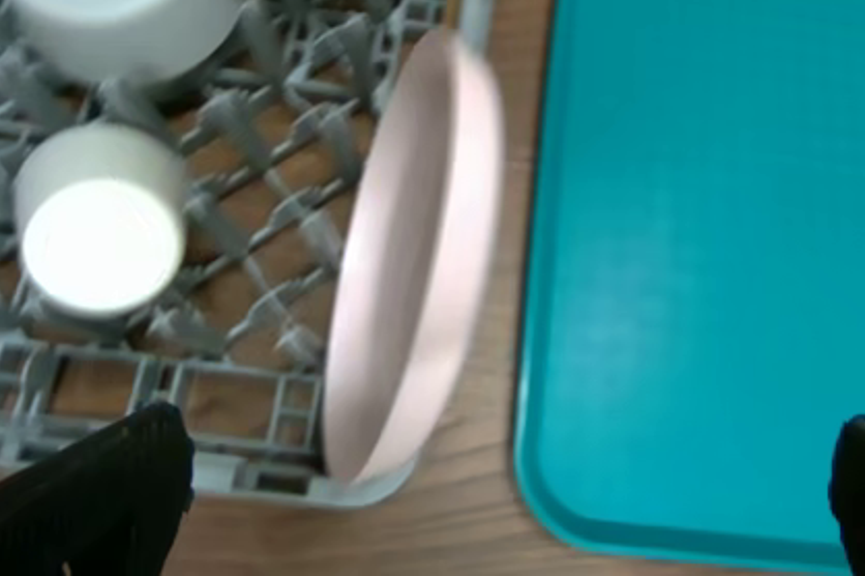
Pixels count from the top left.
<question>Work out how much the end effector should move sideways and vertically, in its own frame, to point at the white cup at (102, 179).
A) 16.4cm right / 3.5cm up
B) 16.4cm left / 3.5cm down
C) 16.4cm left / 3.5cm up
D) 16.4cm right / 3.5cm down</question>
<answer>B) 16.4cm left / 3.5cm down</answer>
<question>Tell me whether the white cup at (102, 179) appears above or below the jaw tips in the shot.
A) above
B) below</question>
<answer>A) above</answer>
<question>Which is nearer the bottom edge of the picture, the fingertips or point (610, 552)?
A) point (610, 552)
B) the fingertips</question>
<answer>A) point (610, 552)</answer>
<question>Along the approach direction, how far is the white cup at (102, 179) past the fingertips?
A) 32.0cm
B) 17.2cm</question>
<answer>B) 17.2cm</answer>
